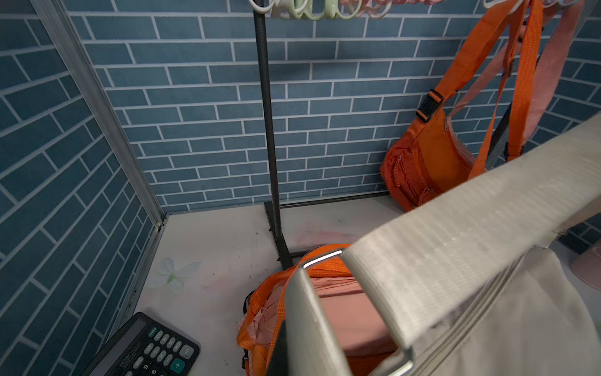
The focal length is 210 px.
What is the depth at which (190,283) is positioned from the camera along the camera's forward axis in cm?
48.5

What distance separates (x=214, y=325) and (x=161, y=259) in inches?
9.09

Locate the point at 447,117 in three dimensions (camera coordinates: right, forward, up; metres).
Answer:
(0.440, 0.603, 0.223)

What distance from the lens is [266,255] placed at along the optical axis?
543mm

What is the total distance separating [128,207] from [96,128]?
0.637ft

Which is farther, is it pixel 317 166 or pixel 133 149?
pixel 317 166

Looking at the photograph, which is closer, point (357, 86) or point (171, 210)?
point (357, 86)

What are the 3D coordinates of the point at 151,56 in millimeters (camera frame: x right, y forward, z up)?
(-303, 449, 289)

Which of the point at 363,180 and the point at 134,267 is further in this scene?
the point at 363,180

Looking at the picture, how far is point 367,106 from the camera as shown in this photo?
0.61m

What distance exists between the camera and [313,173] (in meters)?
0.71

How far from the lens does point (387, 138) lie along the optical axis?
0.70 m

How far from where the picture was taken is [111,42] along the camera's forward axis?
1.408 feet

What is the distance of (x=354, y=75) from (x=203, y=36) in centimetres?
36.3

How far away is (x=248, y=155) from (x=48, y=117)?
391mm

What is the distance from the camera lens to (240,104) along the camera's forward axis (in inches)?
20.63

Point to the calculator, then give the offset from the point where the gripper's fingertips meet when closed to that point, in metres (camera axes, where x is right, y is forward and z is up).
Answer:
(146, 351), offset (-0.265, 0.282, -0.201)

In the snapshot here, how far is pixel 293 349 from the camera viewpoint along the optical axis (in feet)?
0.23
